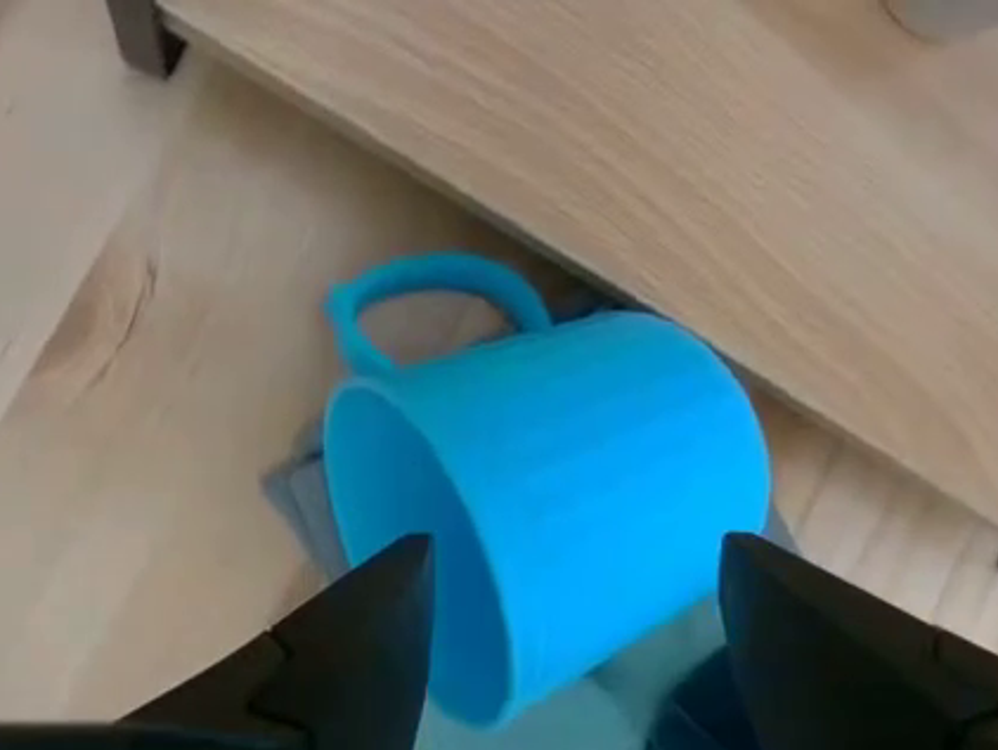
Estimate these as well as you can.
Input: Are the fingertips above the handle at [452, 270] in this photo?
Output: no
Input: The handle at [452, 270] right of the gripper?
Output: no
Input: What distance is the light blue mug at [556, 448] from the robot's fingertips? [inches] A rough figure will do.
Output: 2 in
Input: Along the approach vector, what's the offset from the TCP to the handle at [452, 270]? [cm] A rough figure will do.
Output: 13 cm
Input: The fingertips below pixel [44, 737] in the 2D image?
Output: no
